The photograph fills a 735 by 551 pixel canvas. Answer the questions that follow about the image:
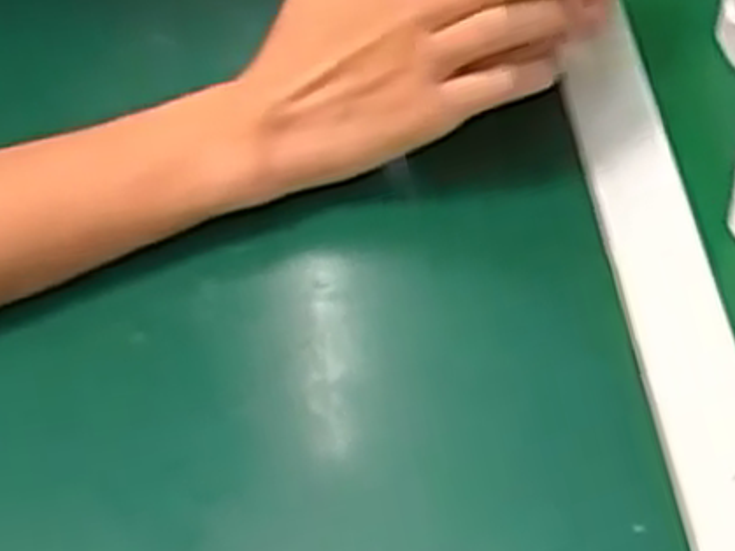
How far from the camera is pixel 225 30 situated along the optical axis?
29.09 inches

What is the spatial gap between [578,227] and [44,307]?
24.0 cm

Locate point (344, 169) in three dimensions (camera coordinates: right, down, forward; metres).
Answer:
(-0.010, -0.048, 0.602)

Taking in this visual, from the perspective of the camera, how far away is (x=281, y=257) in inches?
23.89

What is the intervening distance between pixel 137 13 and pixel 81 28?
3.1 cm

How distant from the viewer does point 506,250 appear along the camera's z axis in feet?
1.967

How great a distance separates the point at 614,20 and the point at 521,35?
0.075m

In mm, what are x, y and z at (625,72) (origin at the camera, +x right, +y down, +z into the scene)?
(126, -99, 631)

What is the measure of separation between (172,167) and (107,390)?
0.100 metres

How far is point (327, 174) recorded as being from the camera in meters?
0.604

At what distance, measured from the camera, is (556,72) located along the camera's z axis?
23.05 inches

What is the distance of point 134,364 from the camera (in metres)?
0.582

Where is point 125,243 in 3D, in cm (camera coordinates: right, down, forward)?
(-10.5, -1.4, 59.5)

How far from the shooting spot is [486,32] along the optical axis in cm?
56.5

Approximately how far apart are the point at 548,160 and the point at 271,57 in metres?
0.135

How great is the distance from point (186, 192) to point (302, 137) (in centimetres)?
5.6

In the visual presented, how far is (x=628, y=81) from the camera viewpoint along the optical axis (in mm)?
632

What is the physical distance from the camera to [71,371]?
58.0 cm
